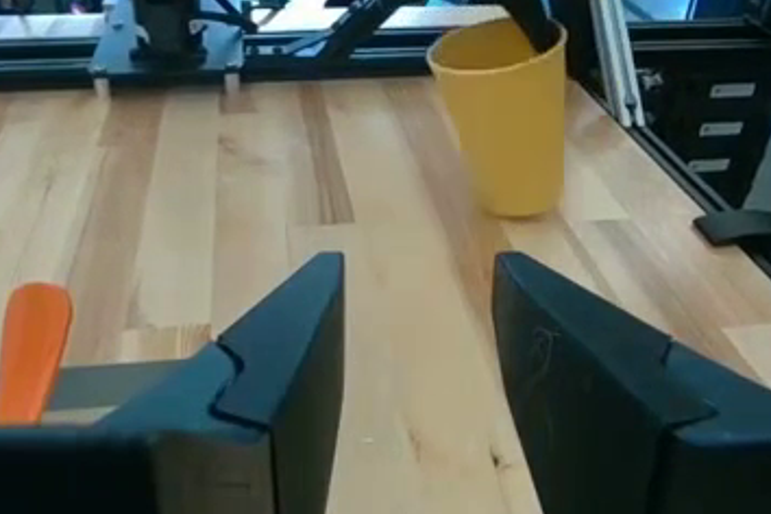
How far do I shift left or right to line up with the yellow cup at (506, 114)? (in inches)
Answer: 2.9 to the right
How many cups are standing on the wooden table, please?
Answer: One
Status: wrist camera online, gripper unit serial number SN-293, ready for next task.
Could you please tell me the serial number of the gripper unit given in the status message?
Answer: SN-293
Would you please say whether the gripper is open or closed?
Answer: Open
How far ahead of the fingertips, along the gripper's axis, is the yellow cup at (506, 114)? (in inches) Number only.
Answer: 11.5
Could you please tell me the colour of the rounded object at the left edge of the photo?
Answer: Orange
